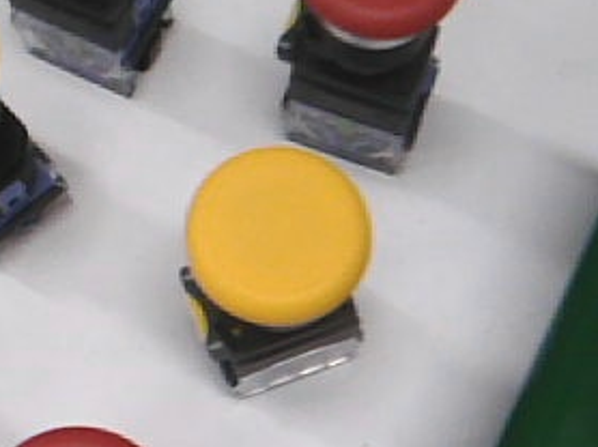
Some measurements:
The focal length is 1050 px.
Query: Across, is the yellow button at <278, 226> bigger than 15 mm?
Result: yep
